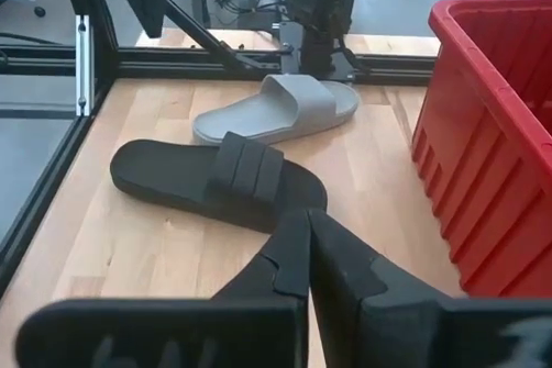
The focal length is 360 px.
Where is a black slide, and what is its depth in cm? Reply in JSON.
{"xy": [231, 181], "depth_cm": 38.6}
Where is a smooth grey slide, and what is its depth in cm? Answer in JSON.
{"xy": [300, 106], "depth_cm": 49.4}
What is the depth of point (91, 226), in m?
0.416
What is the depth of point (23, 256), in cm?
38.8
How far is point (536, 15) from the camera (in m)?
0.405
